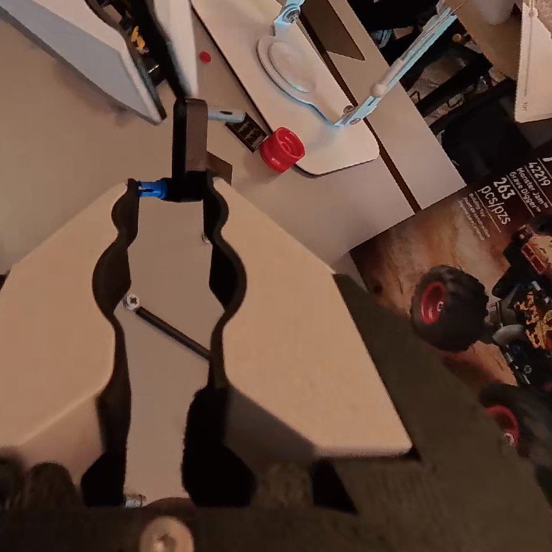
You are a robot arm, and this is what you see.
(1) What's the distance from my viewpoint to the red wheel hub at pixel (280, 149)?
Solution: 359 millimeters
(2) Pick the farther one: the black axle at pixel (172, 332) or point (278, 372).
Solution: The black axle at pixel (172, 332)
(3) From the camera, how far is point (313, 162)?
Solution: 414 millimeters
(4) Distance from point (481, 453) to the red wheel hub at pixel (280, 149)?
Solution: 312 millimeters
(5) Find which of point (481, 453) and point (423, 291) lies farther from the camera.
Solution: Point (423, 291)
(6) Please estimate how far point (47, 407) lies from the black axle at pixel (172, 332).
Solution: 178 millimeters
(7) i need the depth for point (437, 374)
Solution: 84 millimeters
